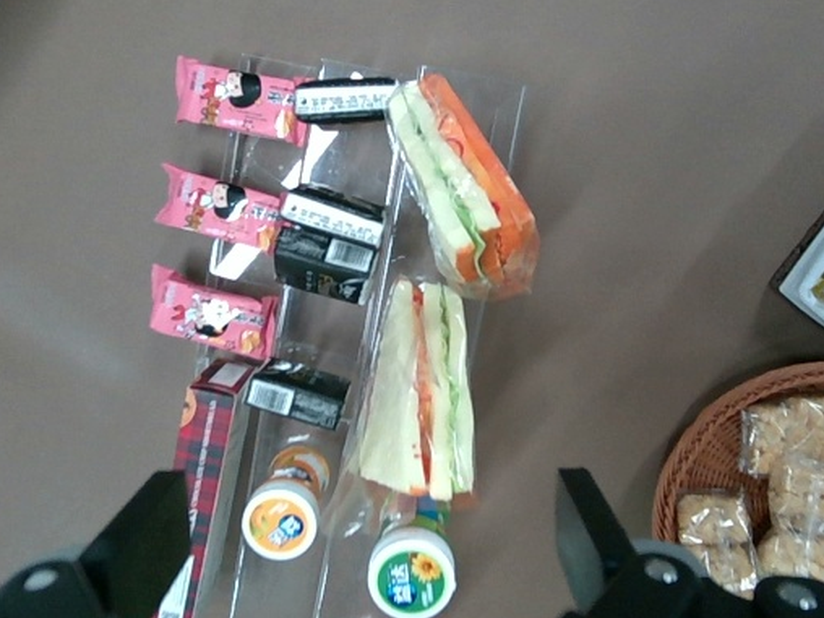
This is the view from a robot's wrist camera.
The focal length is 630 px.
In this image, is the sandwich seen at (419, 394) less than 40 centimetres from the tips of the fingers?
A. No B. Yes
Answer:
B
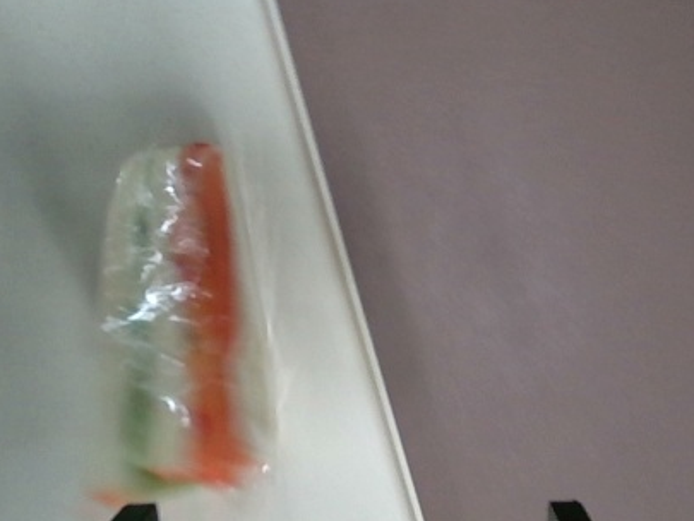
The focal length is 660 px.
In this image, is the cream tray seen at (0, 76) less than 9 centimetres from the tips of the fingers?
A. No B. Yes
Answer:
A
